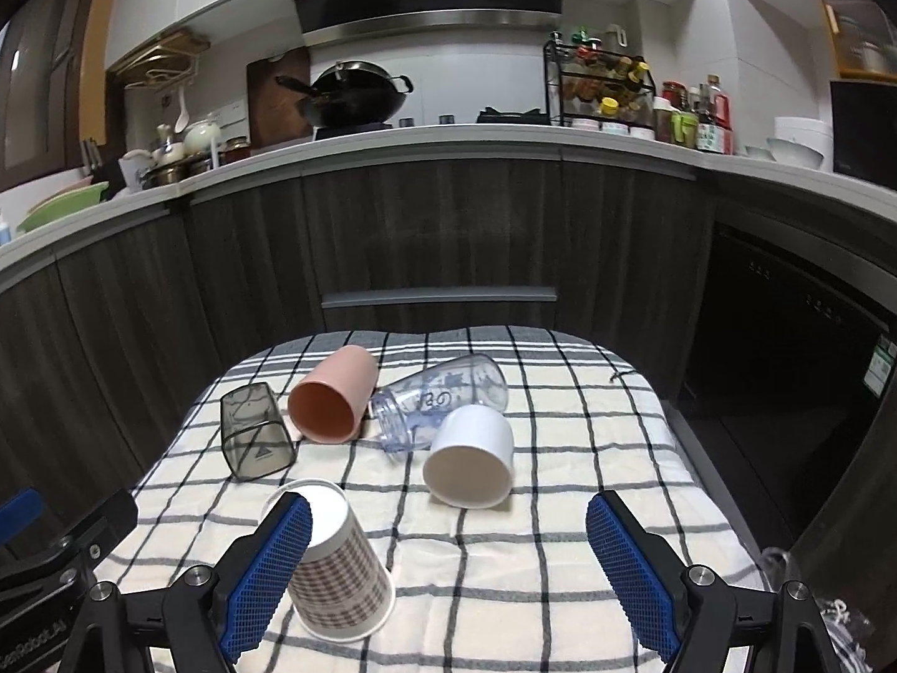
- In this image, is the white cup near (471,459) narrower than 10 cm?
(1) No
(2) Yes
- 2
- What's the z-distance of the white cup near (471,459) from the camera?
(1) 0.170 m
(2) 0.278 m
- 2
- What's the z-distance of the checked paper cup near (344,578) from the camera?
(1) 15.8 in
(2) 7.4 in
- 2
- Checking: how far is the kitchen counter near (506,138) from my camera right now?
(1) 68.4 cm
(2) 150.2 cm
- 1
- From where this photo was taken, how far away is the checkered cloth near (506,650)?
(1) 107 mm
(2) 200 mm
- 2
